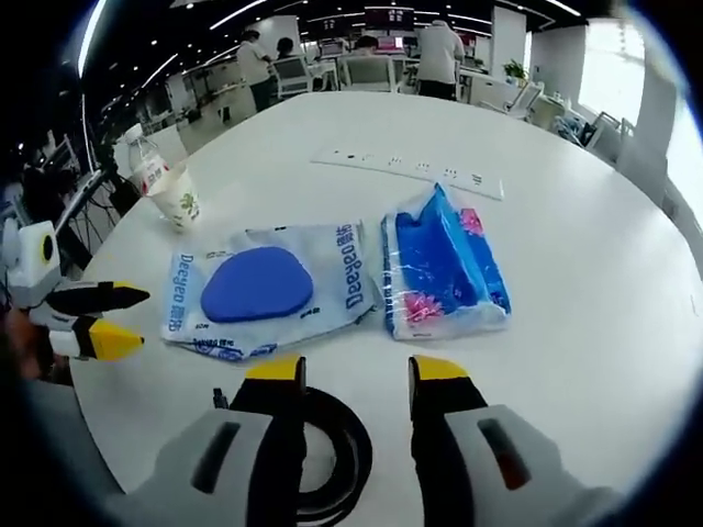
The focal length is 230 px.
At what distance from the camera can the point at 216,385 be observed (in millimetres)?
143

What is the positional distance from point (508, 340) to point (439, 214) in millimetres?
123

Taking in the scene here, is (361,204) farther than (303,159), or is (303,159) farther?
(303,159)

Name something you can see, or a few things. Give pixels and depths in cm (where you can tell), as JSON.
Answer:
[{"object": "white power strip", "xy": [412, 168], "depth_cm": 30.9}, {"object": "round white table", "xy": [571, 329]}, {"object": "blue packet", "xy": [439, 269], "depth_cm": 17.6}]

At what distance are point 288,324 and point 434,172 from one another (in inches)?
10.69

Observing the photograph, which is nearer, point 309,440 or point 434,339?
point 309,440

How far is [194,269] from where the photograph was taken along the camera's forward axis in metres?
0.205

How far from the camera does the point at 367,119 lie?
469mm

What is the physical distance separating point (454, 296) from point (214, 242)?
0.251 meters

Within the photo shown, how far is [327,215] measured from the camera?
25.5cm

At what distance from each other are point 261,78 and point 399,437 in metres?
3.675

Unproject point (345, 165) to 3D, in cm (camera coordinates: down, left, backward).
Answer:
(-14.1, 1.5, -32.6)

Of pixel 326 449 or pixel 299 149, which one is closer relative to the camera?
pixel 326 449

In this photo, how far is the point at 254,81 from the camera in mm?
2324

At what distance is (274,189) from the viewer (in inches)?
11.87

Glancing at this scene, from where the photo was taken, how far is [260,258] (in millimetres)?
206

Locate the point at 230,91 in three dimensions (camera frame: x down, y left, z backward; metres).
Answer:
(-3.285, 2.449, -3.145)

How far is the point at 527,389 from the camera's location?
0.121 metres
